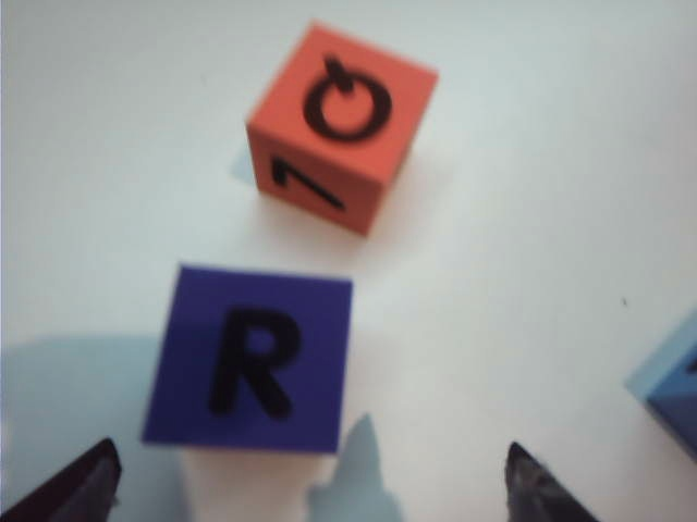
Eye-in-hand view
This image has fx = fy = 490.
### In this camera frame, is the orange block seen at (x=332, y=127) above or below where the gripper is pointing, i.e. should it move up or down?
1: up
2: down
1

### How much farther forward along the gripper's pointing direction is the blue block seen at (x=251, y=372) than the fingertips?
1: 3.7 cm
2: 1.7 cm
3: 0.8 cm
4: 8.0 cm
1

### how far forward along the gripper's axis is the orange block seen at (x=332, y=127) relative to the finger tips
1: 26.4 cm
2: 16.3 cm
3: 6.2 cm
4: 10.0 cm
4

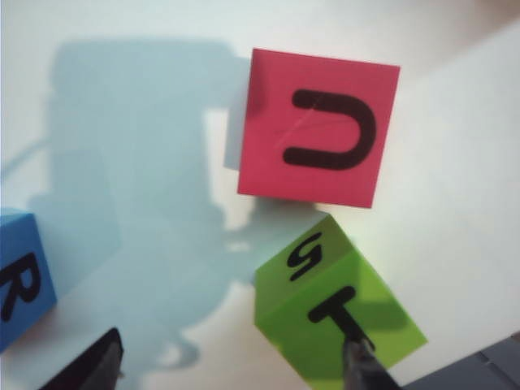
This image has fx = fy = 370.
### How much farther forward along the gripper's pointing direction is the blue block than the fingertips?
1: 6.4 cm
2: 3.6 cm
1

